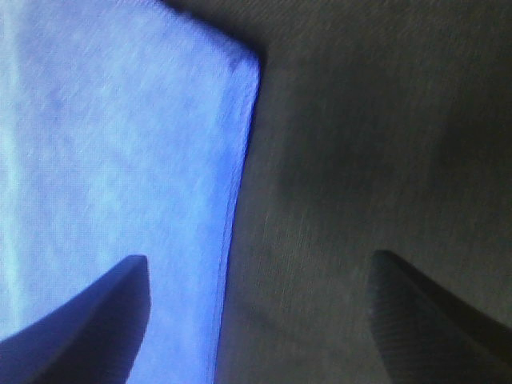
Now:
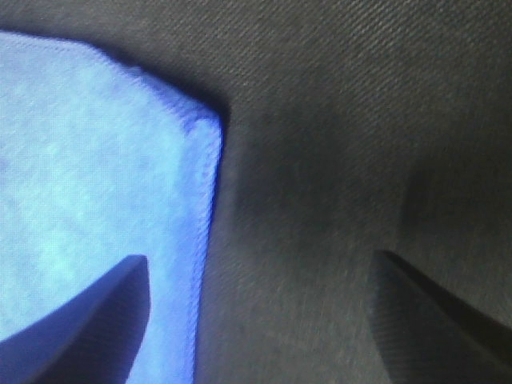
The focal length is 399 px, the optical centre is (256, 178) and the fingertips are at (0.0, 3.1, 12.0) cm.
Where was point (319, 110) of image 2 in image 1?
[346, 54]
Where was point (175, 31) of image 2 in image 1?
out of view
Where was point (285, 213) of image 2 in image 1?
[313, 148]
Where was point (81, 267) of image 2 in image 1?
[127, 198]
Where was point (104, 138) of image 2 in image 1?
[153, 80]
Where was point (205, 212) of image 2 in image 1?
[241, 147]
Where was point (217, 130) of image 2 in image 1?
[255, 71]
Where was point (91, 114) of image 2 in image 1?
[142, 57]
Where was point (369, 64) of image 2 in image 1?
[393, 11]
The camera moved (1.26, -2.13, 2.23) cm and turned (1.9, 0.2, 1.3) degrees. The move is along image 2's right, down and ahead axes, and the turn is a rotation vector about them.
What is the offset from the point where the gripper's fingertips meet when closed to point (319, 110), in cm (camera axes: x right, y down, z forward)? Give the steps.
In image 1: (346, 54)
Lens distortion: small
Corrected for the turn = (346, 54) rotated by (-1.9, -0.2, -1.3) degrees = (341, 66)
Disparity in y = 66 - 110 = -44 px
Pixels from centre = 66 - 178 = -112 px
Depth = (focal length * move down - pixels from centre * move ahead) / disparity = (399 * (-2.13) - (-112) * 2.23) / (-44) = (-849.87 - (-249.76)) / (-44) = -600.11 / (-44) = 13.6 cm
Right of the camera = (x - centre x) * depth / focal length = (319 - 256) * 13.6 / 399 = 2.1 cm
Down from the camera = (y - centre y) * depth / focal length = (110 - 178) * 13.6 / 399 = -2.3 cm
Offset = (right, down, depth) - fingertips = (2.1, -2.3, 13.6) - (0.0, 3.1, 12.0) = (2.1, -5.4, 1.6) cm
Between the fingers? no
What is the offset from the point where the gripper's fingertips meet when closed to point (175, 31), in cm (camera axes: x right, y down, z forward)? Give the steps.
In image 1: out of view, so can't triangulate
Depth ≈ 14.4 cm
Right of the camera = (x - centre x) * depth / focal length = (175 - 256) * 14.4 / 399 = -2.9 cm
Down from the camera = (y - centre y) * depth / focal length = (31 - 178) * 14.4 / 399 = -5.3 cm
Offset = (right, down, depth) - fingertips = (-2.9, -5.3, 14.4) - (0.0, 3.1, 12.0) = (-2.9, -8.4, 2.4) cm
Between the fingers? no
